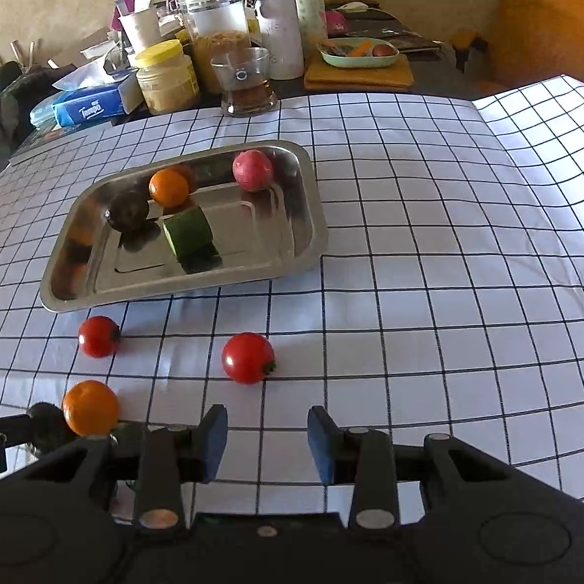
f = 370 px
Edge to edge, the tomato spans 35 millimeters.
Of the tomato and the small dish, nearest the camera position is the tomato.
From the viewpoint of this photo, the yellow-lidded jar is 443 millimeters away.
